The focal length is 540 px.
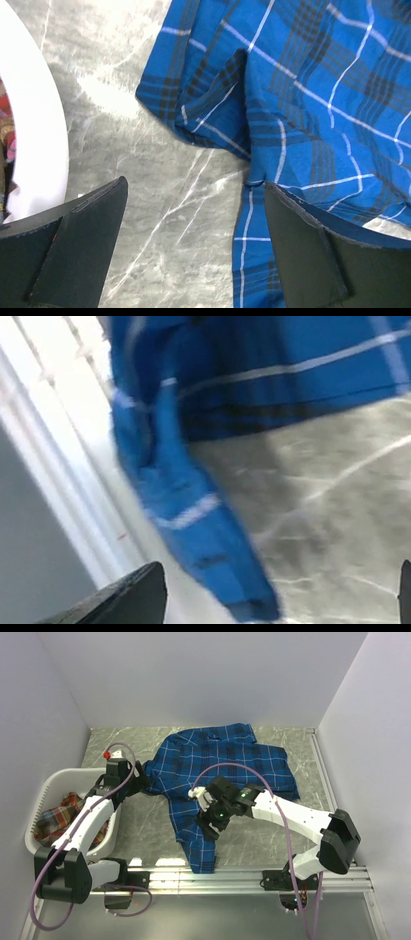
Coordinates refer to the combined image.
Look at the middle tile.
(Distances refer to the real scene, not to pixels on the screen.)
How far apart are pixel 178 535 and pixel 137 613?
54mm

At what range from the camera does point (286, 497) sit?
0.869ft

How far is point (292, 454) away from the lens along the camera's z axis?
257 millimetres

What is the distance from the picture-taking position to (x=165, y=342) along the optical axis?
7.38 inches

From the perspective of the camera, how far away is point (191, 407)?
26.6 centimetres

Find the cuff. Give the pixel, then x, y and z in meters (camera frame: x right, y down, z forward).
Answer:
(192, 526), at (-0.004, 0.018, 0.173)

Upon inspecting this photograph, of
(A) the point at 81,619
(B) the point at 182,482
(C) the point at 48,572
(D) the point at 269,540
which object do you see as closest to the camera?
(A) the point at 81,619

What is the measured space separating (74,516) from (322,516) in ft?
0.492

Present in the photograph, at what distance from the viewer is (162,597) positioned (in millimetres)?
148

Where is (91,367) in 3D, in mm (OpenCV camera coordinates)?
(-57, -52, 293)

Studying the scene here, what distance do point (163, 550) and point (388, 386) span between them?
0.498 feet

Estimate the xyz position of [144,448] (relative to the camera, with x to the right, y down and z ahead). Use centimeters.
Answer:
(-1.9, -0.7, 17.7)

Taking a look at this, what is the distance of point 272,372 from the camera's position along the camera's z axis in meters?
0.243

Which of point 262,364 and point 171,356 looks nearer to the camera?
point 171,356

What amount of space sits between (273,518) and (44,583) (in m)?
0.170

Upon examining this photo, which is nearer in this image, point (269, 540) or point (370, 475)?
point (370, 475)

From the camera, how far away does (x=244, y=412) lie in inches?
10.13

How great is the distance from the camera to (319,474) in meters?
0.253
